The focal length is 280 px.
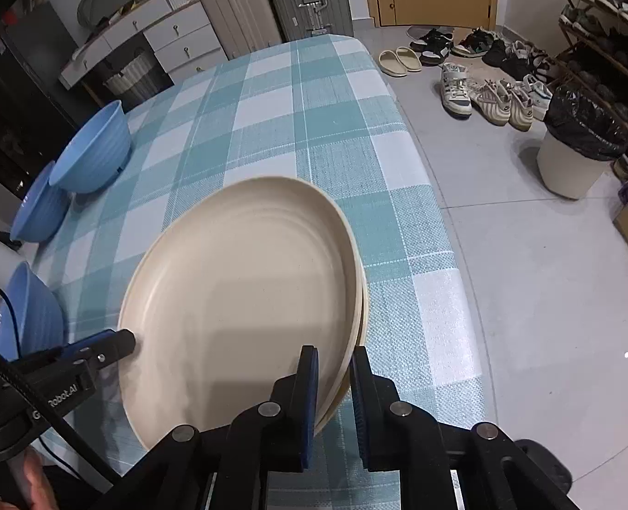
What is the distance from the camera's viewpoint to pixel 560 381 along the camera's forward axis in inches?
16.51

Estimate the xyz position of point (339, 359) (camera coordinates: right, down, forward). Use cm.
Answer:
(1.2, 5.0, 13.1)

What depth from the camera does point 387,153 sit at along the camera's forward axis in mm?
236

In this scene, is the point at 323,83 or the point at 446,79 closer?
the point at 323,83

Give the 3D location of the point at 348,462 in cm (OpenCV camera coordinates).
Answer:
(1.9, 12.4, 13.6)

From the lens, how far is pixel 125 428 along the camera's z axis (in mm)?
175

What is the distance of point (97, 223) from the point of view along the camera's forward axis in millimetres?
311

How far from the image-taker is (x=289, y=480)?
0.14 meters

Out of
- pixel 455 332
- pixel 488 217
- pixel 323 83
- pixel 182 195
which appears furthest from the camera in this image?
pixel 488 217

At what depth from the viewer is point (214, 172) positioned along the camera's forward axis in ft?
0.91

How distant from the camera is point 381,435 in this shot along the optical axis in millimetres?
65

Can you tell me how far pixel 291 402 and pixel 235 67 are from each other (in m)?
0.53

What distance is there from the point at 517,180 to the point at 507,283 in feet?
1.17

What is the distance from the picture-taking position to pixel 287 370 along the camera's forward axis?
14.5 centimetres

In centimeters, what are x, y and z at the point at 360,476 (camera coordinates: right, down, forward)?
(2.7, 13.2, 13.0)

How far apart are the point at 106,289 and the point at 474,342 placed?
34.6 centimetres

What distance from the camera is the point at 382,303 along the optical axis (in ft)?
0.58

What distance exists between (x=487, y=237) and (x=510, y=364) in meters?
0.32

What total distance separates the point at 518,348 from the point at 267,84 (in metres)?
0.71

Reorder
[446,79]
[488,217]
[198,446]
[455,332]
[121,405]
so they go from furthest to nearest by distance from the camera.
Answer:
1. [446,79]
2. [488,217]
3. [121,405]
4. [455,332]
5. [198,446]

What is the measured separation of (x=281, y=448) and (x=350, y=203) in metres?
0.18

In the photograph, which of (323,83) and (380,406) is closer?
(380,406)

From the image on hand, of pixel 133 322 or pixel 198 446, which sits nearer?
pixel 198 446
